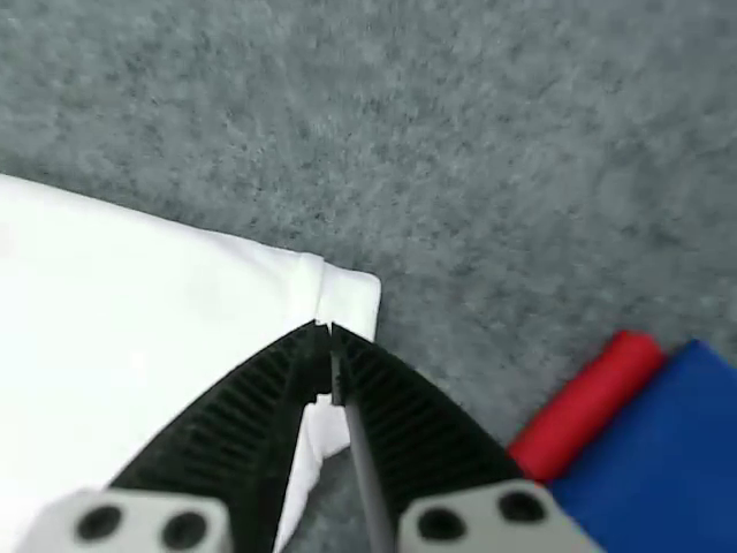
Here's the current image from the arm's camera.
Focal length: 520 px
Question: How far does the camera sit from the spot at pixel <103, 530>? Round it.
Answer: 7 cm

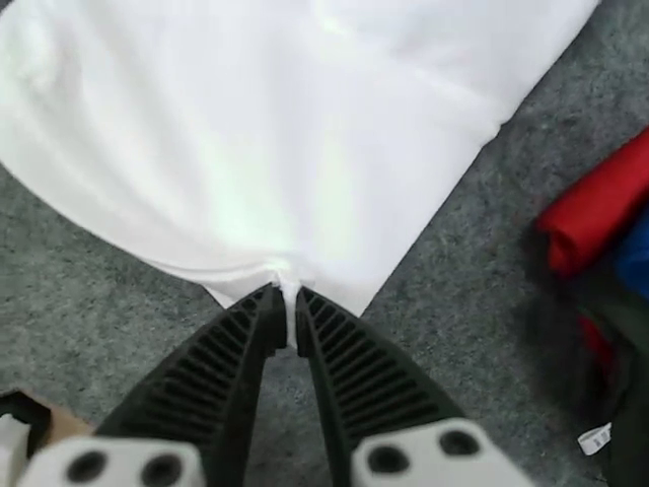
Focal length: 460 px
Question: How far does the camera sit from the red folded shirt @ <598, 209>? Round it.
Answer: 16 cm

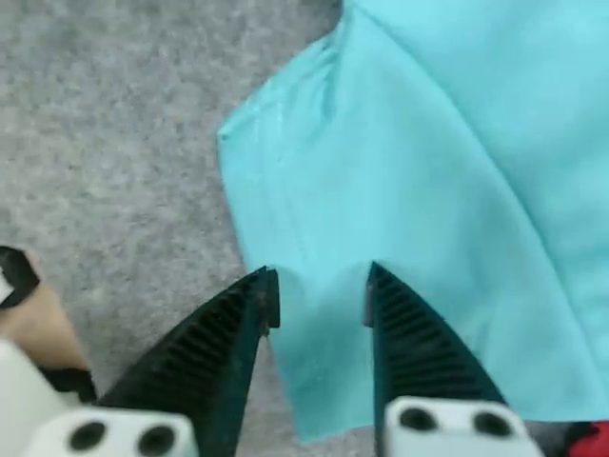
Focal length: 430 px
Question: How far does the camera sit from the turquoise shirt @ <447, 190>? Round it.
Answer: 12 cm

